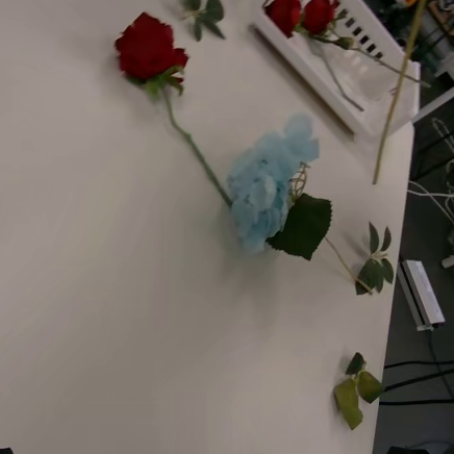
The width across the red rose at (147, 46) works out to 7cm.
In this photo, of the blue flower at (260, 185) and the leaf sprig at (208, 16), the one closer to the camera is the blue flower.
